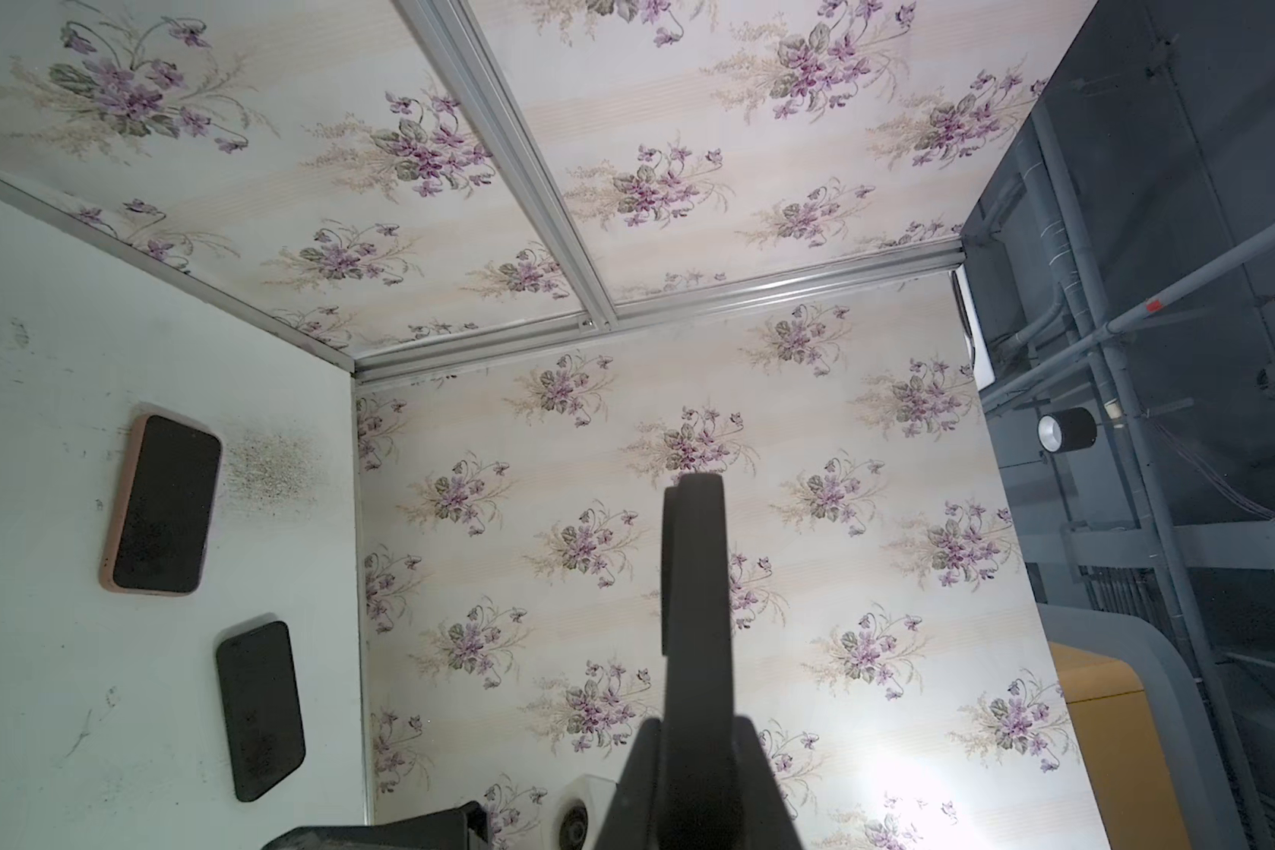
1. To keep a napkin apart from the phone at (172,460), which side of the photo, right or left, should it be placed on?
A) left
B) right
B
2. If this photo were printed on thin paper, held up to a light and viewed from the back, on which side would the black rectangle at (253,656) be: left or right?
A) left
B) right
B
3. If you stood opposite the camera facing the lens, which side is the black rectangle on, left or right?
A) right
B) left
A
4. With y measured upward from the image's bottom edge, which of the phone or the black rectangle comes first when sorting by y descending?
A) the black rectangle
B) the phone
B
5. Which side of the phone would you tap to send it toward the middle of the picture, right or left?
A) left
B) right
A
